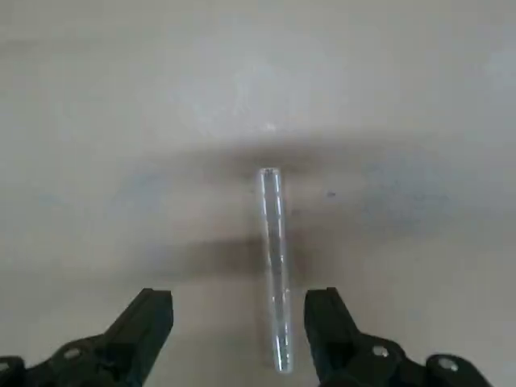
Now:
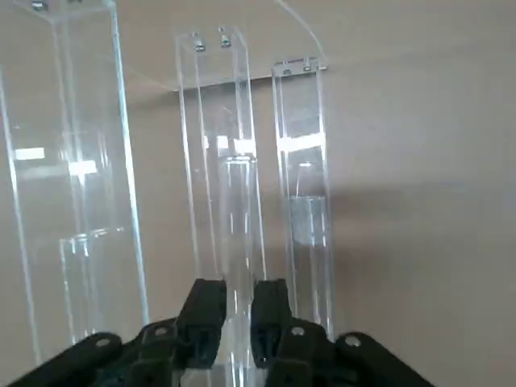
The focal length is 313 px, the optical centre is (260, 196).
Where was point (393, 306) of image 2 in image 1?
[13, 333]
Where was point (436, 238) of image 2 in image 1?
[41, 258]
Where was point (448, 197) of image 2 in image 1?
[44, 214]
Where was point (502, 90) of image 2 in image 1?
[75, 95]
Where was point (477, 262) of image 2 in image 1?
[86, 281]
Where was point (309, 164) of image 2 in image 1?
out of view
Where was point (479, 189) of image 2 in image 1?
[72, 204]
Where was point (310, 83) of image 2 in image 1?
out of view
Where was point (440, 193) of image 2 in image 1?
[35, 210]
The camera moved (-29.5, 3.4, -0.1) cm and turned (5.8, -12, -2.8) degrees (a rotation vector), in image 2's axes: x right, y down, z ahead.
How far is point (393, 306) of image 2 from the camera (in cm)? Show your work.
Same point in image 1: (13, 333)
Lens distortion: small
Corrected for the turn = (13, 333) rotated by (-5.8, 12, 2.8) degrees = (91, 342)
Shift in x = 91 − 393 = -302 px
Pixels from centre = 91 − 260 = -169 px
Depth = (focal length × move right − pixels from centre × move ahead) / shift = (313 × (-29.5) − (-169) × (-0.1)) / (-302) = (-9233.5 − 16.9) / (-302) = -9250.4 / (-302) = 30.6 cm
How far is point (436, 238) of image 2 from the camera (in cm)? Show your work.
Same point in image 1: (41, 258)
Lens distortion: small
Corrected for the turn = (41, 258) rotated by (-5.8, 12, 2.8) degrees = (121, 274)
Shift in x = 121 − 436 = -315 px
Pixels from centre = 121 − 260 = -139 px
Depth = (focal length × move right − pixels from centre × move ahead) / shift = (313 × (-29.5) − (-139) × (-0.1)) / (-315) = (-9233.5 − 13.9) / (-315) = -9247.4 / (-315) = 29.4 cm
